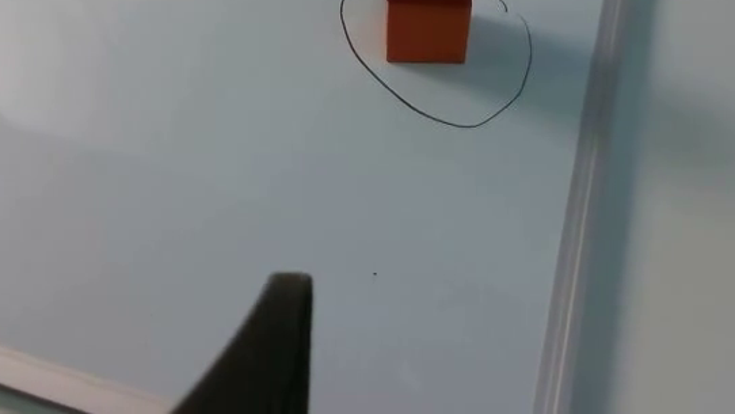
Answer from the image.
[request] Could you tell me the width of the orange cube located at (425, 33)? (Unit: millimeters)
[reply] 47 mm.
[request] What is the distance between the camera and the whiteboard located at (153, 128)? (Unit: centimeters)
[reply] 48.8 cm.
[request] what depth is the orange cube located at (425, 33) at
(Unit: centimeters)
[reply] 48.9 cm.
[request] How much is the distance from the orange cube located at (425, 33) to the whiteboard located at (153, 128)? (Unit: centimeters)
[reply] 17.0 cm.
